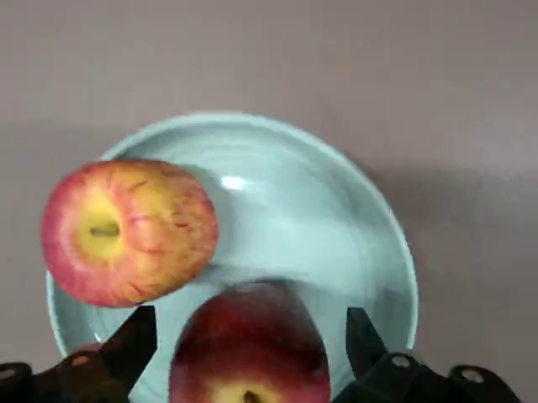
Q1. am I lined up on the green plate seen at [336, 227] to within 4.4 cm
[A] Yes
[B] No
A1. [B]

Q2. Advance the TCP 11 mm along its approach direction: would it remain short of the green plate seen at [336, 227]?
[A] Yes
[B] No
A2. [A]

